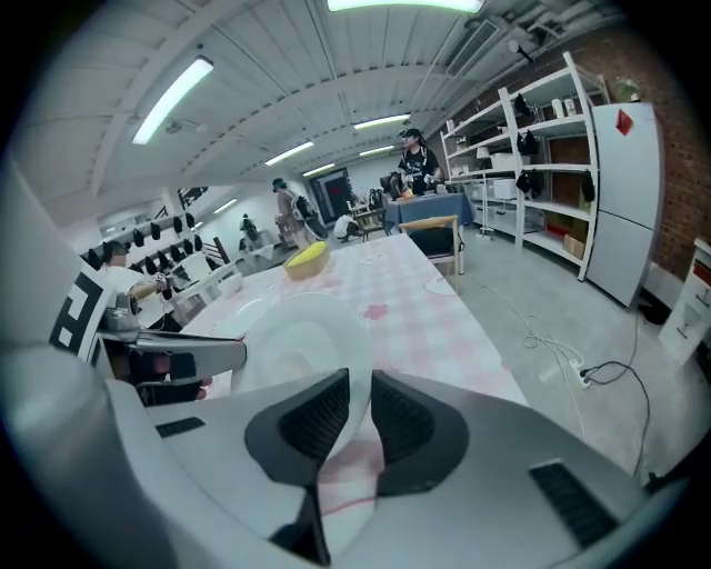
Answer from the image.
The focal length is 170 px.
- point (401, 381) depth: 3.4in
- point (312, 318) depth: 5.8in
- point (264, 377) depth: 5.5in
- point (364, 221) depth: 143.2in
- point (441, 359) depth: 5.7in
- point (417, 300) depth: 9.3in
